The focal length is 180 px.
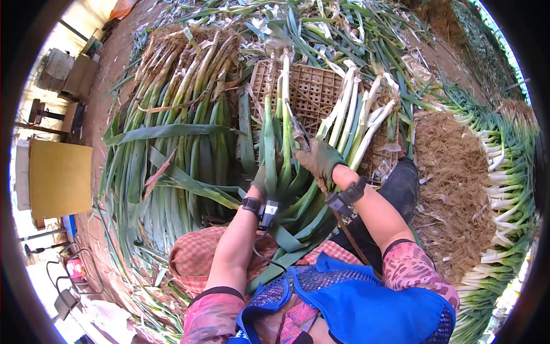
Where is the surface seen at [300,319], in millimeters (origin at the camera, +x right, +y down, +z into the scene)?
(29, 190, 175)

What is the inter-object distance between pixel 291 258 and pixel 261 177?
0.22 meters

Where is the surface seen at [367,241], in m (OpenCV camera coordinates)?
(0.227, 0.168, 0.389)

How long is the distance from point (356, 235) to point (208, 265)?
1.194 ft

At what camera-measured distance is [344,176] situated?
353mm

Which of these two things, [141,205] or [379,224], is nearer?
[379,224]

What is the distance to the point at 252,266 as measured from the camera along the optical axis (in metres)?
0.40

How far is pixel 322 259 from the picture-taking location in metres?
0.33

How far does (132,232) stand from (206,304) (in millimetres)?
473

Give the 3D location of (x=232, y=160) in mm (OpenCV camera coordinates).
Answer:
(-158, -56, 590)

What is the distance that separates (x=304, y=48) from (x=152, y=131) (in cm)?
70.9

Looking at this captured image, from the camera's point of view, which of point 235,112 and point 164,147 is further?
point 235,112

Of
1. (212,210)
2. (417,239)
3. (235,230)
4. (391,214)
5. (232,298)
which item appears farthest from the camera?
(417,239)

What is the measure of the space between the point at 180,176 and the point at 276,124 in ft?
1.09

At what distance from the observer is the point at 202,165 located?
1.676 ft

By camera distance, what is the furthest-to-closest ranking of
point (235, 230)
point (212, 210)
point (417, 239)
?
point (417, 239) > point (212, 210) > point (235, 230)

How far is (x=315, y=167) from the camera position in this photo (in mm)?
384

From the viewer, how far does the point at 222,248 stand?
1.118 feet

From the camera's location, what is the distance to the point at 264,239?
465 mm

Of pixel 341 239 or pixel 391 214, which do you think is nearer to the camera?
pixel 391 214

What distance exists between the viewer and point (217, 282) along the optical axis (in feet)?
0.92

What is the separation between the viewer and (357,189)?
1.120ft

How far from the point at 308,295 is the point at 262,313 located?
0.07 metres
